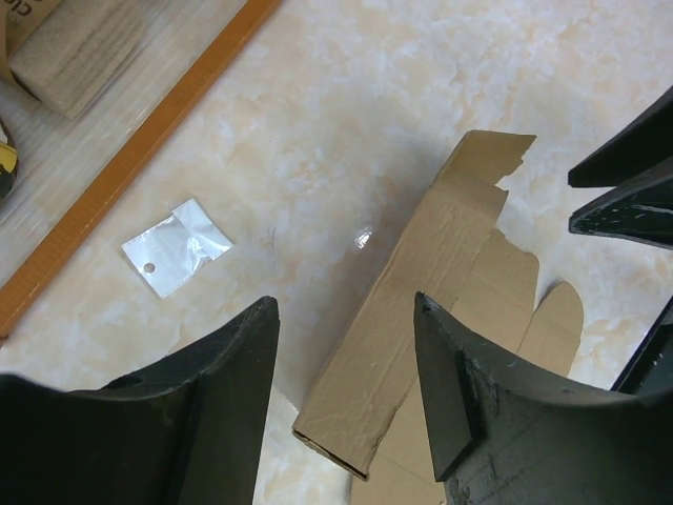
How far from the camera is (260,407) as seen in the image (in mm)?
117

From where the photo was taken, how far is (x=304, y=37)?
0.378 meters

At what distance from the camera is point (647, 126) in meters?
0.241

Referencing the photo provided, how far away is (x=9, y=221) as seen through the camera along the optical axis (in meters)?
0.306

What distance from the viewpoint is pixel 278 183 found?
1.149 ft

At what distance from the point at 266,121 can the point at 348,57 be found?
0.336 feet

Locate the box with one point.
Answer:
(421, 284)

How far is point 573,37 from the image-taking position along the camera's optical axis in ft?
1.427

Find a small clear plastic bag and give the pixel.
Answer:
[177,247]

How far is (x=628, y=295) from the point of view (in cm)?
39.3

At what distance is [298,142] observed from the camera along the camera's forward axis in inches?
14.16

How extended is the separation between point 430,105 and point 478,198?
0.497 feet

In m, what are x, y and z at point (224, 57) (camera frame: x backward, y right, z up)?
(-0.335, -0.096, 0.161)

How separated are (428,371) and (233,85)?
323 mm

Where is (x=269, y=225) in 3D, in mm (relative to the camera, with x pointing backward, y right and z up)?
(-343, -60, 23)

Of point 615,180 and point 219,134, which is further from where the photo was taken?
point 219,134

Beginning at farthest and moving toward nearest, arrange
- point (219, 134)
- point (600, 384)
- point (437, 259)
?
1. point (600, 384)
2. point (219, 134)
3. point (437, 259)

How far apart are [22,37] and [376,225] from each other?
28.0 cm

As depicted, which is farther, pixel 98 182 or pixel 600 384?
pixel 600 384
